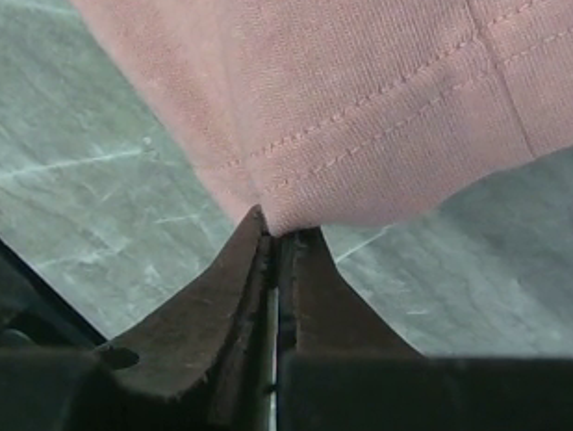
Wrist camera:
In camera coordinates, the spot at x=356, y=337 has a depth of 8.4 cm.
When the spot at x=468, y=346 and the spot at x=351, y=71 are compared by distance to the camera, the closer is the spot at x=351, y=71.
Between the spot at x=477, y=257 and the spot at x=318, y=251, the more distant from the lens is the spot at x=477, y=257.
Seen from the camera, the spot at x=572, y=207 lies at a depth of 16.3 cm.
